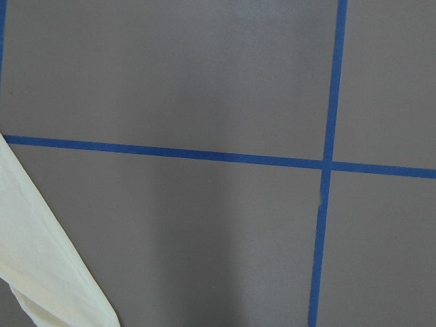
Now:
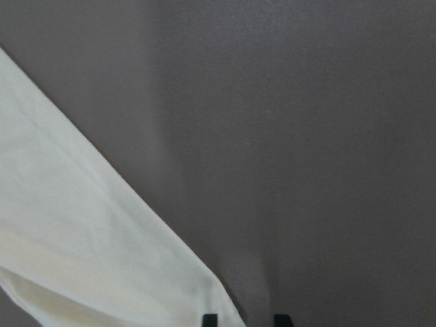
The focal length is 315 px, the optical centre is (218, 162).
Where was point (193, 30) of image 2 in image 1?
[126, 207]
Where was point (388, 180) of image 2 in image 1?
[192, 285]
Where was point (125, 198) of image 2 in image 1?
[83, 271]
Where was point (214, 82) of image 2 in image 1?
[130, 230]
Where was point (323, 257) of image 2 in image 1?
[162, 312]
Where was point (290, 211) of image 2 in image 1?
[152, 290]
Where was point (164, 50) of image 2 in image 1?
[112, 212]
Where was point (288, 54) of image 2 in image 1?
[162, 226]
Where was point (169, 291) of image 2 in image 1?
[94, 316]
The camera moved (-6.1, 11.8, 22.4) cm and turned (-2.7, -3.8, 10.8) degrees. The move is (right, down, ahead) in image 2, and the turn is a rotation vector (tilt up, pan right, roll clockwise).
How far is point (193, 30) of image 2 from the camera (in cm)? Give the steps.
Same point in image 1: (126, 207)
Lens distortion: small
Corrected for the turn = (126, 207) rotated by (2.7, 3.8, -10.8) degrees = (157, 206)
Parallax in y = 206 - 30 = 176 px
Pixels from centre = 206 - 162 = 44 px
Depth = (focal length * move down - pixels from centre * move ahead) / parallax = (315 * 11.8 - 44 * 22.4) / 176 = (3717 - 985.6) / 176 = 2731.4 / 176 = 15.5 cm
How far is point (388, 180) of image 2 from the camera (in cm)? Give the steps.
Same point in image 1: (192, 285)
Lens distortion: small
Corrected for the turn = (192, 285) rotated by (2.7, 3.8, -10.8) degrees = (235, 269)
Parallax in x = 235 - 388 = -153 px
Pixels from centre = 235 - 218 = 17 px
Depth = (focal length * move right - pixels from centre * move ahead) / parallax = (315 * (-6.1) - 17 * 22.4) / (-153) = (-1921.5 - 380.8) / (-153) = -2302.3 / (-153) = 15.0 cm
